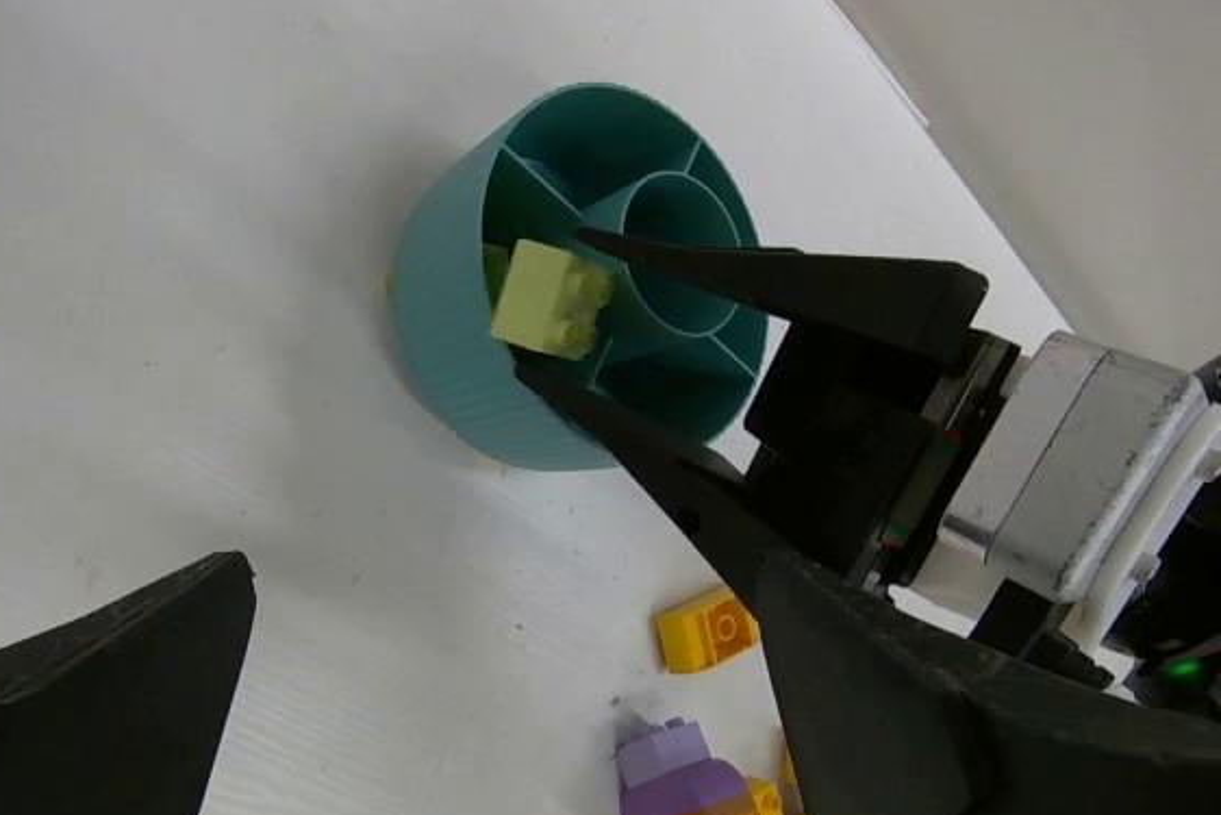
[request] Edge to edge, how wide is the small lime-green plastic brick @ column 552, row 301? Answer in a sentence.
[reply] Measured across, the small lime-green plastic brick @ column 552, row 301 comes to 32 millimeters.
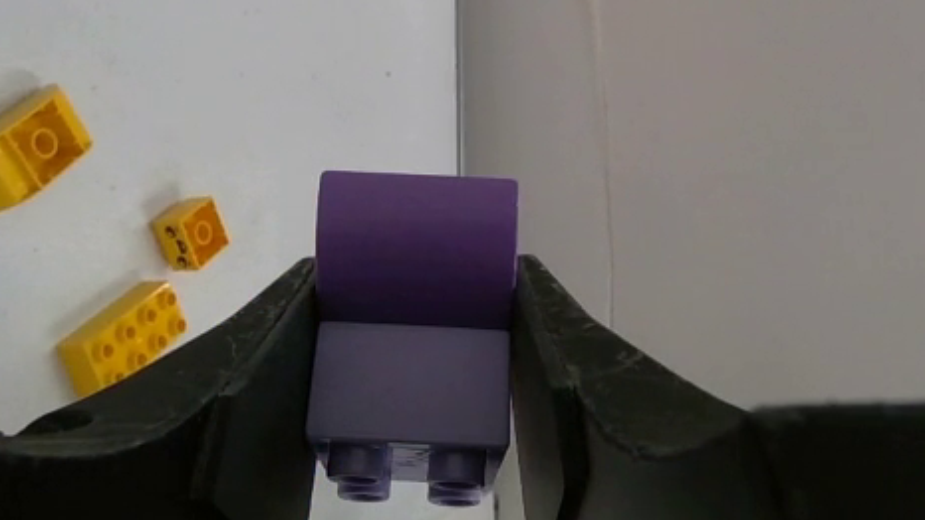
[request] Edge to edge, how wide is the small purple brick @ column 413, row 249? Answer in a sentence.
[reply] Measured across, the small purple brick @ column 413, row 249 comes to 32 millimeters.
